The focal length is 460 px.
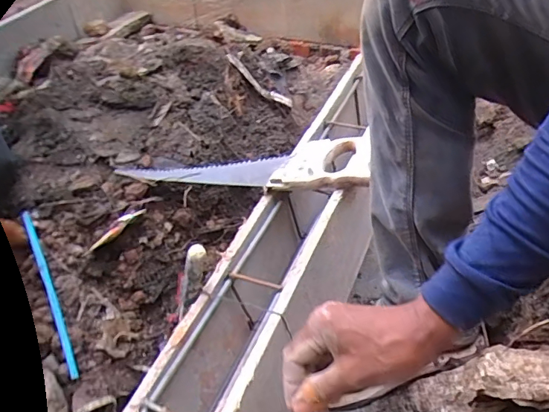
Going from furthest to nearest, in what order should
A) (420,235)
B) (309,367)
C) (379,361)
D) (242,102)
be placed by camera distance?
1. (242,102)
2. (420,235)
3. (309,367)
4. (379,361)

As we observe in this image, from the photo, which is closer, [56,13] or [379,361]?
[379,361]

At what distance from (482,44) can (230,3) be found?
43.72 inches

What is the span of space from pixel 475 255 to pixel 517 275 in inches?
1.26

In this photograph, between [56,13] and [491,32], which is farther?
[56,13]

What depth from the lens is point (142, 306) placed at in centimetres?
69.9

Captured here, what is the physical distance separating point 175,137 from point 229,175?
0.167 metres

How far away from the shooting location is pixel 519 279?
351 mm

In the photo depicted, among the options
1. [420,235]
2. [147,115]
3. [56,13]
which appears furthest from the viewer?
[56,13]

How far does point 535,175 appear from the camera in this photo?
0.344 metres

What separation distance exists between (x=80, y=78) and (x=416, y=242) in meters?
0.731

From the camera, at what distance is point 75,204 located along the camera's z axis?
0.688 m

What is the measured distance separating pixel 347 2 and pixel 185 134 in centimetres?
71.4

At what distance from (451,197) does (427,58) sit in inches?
6.56

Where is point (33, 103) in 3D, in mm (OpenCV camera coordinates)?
(-450, -193, 866)

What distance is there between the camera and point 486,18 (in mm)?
385

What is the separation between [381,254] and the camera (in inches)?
23.21

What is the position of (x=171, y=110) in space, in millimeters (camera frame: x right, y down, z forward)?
(-184, -170, 826)

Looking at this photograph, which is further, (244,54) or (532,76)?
(244,54)

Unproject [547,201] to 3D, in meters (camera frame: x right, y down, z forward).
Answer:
(0.199, -0.003, 0.338)

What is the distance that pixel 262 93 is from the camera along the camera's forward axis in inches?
40.63

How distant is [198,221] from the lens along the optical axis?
764mm

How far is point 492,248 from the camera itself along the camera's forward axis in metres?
0.353
